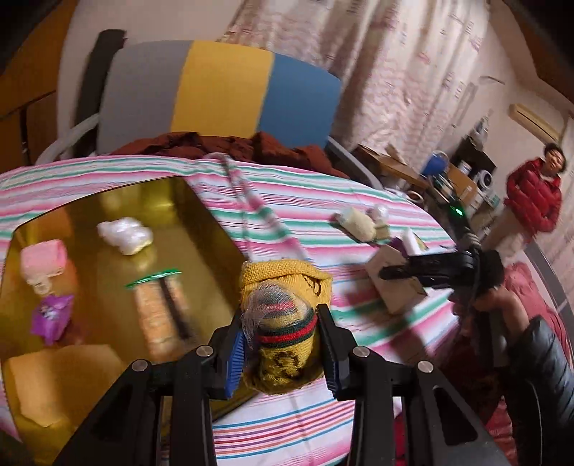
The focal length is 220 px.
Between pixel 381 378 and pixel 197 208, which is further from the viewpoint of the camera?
pixel 197 208

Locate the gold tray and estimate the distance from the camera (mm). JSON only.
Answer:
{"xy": [201, 222], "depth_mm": 261}

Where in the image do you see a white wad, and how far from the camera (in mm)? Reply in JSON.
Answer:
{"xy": [126, 235], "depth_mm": 206}

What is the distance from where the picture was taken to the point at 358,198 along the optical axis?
55.0cm

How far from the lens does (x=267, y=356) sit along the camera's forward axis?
0.089 meters

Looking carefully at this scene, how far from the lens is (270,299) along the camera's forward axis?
0.098 meters

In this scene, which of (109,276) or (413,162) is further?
(413,162)

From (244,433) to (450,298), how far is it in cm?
27.6

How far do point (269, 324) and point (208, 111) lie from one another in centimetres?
96.2

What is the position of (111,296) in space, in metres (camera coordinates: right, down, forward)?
(-0.181, 0.049, 0.179)

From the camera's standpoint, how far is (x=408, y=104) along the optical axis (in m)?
0.977

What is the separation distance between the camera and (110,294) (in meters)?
0.180

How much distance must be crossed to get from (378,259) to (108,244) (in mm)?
381

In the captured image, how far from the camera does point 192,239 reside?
0.885ft

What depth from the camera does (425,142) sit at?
50.51 inches

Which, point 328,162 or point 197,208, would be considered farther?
point 328,162

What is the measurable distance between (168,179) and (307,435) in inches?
13.39

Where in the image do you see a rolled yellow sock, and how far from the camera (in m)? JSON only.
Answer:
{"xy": [283, 315], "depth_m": 0.092}

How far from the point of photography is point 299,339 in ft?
0.291

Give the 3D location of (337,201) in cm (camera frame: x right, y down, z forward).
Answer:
(12.9, -11.5, 49.5)

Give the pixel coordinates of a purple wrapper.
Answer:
(50, 317)

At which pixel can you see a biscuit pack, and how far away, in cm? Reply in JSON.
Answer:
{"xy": [158, 305], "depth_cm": 17.1}
